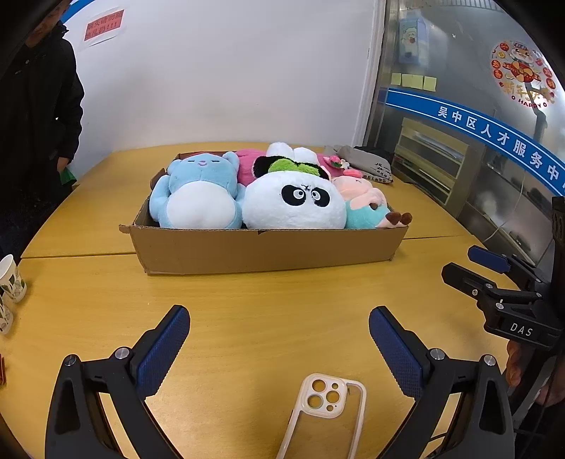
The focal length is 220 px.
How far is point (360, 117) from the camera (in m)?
1.046
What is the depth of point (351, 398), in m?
0.189
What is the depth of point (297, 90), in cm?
89.7
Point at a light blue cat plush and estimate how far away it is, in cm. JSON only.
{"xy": [201, 193], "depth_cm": 29.6}
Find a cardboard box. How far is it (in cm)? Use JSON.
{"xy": [163, 250], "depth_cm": 26.6}
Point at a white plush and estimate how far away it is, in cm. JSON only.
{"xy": [283, 200], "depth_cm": 30.4}
